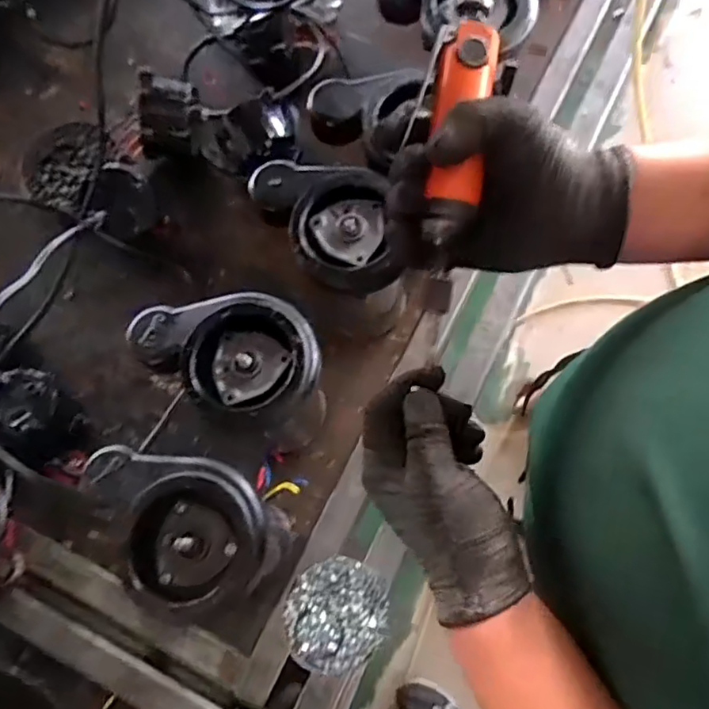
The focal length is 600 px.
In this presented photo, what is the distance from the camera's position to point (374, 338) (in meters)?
0.709

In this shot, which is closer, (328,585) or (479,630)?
(479,630)

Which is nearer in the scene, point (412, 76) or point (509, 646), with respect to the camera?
point (509, 646)

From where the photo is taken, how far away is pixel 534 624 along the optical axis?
13.24 inches

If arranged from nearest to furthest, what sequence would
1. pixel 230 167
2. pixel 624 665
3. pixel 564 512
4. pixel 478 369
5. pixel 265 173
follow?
1. pixel 624 665
2. pixel 564 512
3. pixel 265 173
4. pixel 478 369
5. pixel 230 167

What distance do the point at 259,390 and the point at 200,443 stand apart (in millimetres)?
214

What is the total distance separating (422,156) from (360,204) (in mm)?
211

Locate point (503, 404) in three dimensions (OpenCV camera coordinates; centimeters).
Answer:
(37.0, 12.4, 146.7)

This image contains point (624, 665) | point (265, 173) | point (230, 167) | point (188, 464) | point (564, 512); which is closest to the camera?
point (624, 665)

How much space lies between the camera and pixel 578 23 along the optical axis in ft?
2.604

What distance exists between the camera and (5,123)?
0.869 metres

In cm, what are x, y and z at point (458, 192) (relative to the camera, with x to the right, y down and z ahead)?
(6.3, -9.8, 36.1)

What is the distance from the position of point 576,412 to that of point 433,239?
5.60 inches

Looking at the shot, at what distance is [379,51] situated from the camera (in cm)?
88.4

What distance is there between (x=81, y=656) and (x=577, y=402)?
0.576 m

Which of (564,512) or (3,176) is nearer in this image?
(564,512)

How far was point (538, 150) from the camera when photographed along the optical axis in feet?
1.144

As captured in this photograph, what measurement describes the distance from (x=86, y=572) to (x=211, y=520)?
264mm

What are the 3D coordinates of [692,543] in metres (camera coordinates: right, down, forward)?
(0.146, 0.081, 0.250)

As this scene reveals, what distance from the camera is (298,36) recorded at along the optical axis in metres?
0.845

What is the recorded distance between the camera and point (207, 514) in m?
0.498

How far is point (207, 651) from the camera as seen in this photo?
621 mm

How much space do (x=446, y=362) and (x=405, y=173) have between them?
0.375 metres
